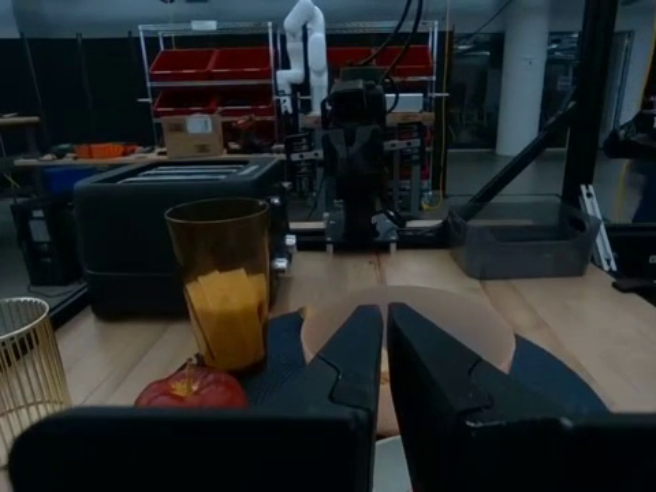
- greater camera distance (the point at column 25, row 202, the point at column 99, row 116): the point at column 99, row 116
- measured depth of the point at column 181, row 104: 4.17 m
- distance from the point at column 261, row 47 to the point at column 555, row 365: 4.40 m
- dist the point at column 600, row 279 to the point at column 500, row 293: 0.16 m
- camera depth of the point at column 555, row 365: 0.41 m
